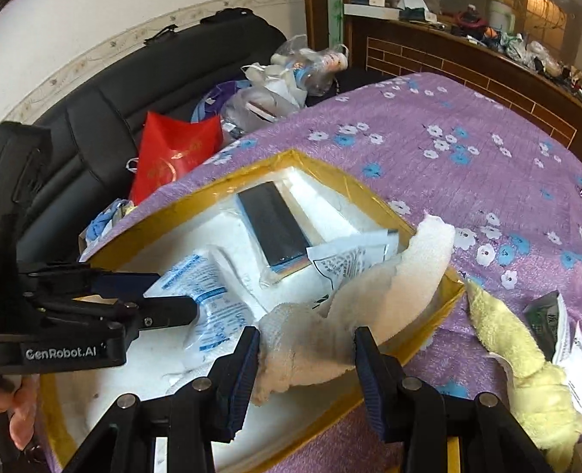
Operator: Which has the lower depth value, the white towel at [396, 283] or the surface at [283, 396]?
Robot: The white towel at [396, 283].
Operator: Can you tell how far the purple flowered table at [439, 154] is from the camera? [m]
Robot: About 0.273 m.
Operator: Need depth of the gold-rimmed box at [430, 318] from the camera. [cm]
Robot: About 12.5 cm.
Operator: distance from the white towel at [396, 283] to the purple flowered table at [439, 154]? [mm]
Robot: About 234 mm.
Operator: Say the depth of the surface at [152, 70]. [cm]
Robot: About 76.6 cm.
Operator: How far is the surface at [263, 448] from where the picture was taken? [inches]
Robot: About 4.7 in.
